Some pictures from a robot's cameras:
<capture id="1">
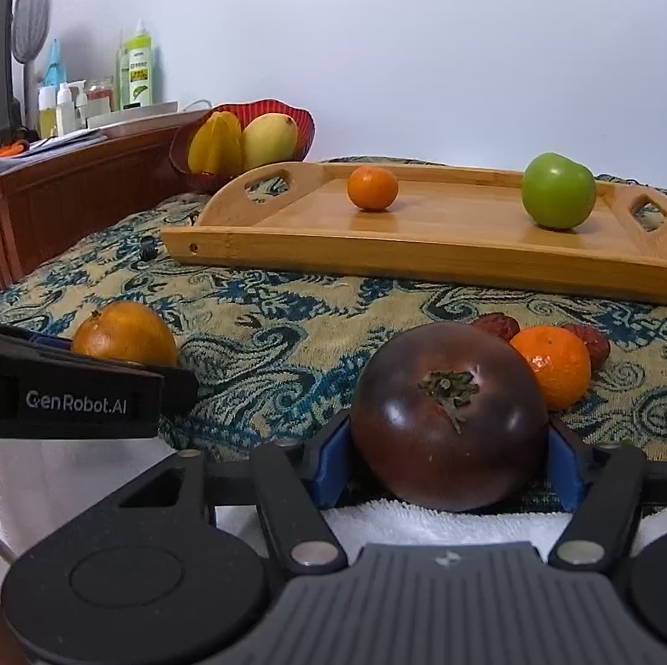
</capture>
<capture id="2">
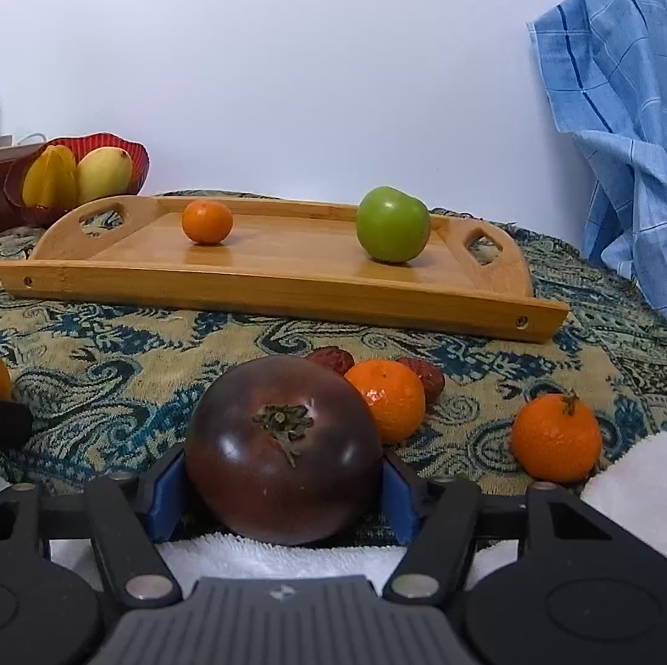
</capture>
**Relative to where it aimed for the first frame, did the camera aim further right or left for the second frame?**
Right

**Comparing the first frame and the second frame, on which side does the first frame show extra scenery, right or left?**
Left

